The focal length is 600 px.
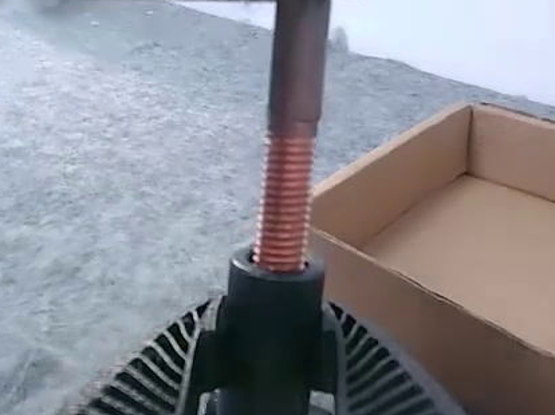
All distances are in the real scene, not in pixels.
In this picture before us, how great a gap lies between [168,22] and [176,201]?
33.3 cm

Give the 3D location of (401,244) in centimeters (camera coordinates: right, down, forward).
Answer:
(6.3, 1.9, 30.5)

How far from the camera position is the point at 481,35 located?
467 millimetres

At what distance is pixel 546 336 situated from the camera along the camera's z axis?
0.826 feet

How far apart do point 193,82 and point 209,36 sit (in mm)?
112

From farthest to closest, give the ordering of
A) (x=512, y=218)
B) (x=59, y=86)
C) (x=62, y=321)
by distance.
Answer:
(x=59, y=86), (x=512, y=218), (x=62, y=321)

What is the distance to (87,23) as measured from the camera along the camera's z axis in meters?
0.579

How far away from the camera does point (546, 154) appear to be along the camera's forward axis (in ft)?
1.041

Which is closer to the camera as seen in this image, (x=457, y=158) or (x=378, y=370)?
(x=378, y=370)

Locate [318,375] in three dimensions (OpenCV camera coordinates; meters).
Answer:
(0.008, 0.033, 0.118)

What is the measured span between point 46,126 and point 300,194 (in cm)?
31.3

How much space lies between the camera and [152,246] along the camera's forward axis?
284 mm

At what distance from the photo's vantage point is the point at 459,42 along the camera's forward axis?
481mm

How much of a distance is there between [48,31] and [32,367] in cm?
41.8

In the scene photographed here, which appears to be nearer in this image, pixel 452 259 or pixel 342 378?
pixel 342 378

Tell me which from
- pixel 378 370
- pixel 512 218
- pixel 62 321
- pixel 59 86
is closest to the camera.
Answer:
pixel 378 370

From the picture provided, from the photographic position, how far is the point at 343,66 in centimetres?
51.7

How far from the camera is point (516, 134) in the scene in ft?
1.067

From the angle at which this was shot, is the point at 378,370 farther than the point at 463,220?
No

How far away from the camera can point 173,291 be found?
0.848 feet

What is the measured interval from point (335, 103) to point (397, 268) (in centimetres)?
19.7

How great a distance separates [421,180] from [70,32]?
37.7 cm

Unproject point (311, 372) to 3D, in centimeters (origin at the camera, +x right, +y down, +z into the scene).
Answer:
(0.7, 3.2, 11.9)
